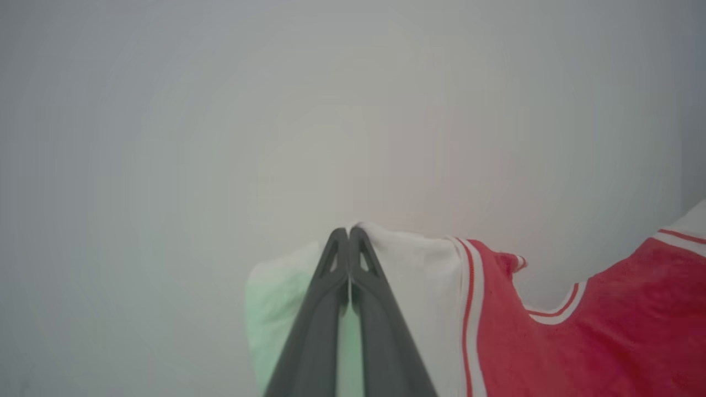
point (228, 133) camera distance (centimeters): 23
